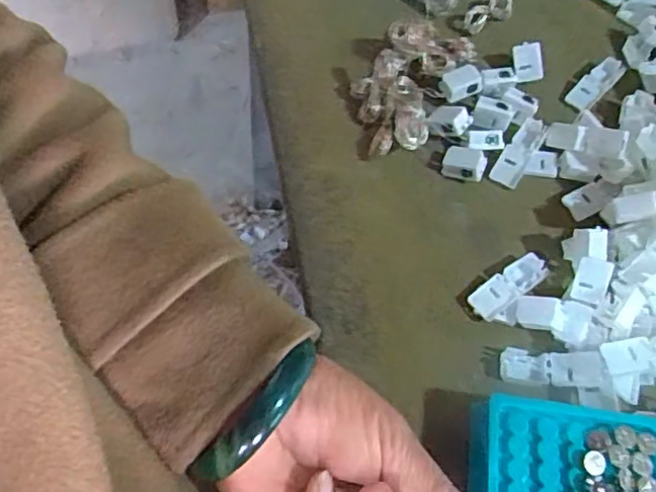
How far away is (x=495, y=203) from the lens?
0.417 metres

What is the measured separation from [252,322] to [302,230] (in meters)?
0.155

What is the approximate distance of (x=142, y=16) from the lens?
122.7 centimetres

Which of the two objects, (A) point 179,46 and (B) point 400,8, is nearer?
(B) point 400,8

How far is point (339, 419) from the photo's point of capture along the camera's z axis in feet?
0.781

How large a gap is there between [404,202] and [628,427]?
0.601 ft

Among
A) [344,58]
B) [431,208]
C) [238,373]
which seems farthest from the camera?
[344,58]

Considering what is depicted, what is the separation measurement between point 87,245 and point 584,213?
1.028 ft

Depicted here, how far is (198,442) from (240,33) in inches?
48.65

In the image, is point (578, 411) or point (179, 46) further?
point (179, 46)

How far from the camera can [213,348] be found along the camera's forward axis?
0.245m

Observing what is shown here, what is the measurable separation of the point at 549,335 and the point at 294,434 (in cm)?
19.9

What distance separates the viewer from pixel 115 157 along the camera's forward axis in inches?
10.87

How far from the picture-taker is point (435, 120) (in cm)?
42.6

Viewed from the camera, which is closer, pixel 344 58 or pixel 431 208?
pixel 431 208

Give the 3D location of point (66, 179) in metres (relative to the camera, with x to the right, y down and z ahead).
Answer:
(-0.110, -0.028, 0.262)

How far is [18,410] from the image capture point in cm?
17.7

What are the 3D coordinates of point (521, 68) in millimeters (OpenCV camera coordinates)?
(141, -130, 455)

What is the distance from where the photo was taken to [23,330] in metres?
0.173

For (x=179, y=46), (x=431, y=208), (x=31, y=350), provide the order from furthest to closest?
1. (x=179, y=46)
2. (x=431, y=208)
3. (x=31, y=350)

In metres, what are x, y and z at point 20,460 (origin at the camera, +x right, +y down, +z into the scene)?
(-0.089, 0.062, 0.181)

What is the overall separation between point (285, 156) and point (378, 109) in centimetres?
7.1

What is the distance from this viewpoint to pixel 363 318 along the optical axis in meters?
0.373
